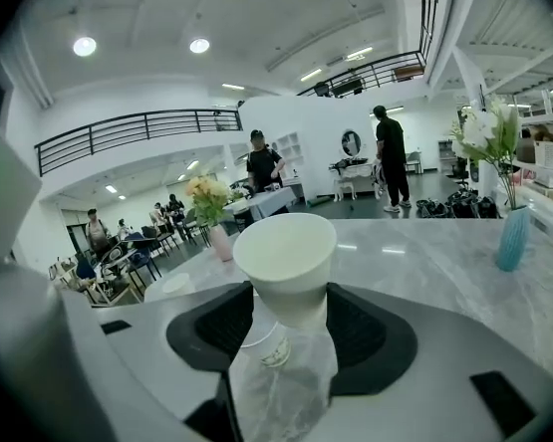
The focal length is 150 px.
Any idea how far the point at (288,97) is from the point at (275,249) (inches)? Somewhere around 185.2in.
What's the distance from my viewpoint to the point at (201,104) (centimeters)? Maybe 413.5cm.
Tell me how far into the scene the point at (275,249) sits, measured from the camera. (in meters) Roughly 0.087m.
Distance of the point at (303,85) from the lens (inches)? The depth is 245.3in.
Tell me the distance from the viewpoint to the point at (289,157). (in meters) Maybe 3.878m.
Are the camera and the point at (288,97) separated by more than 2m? yes
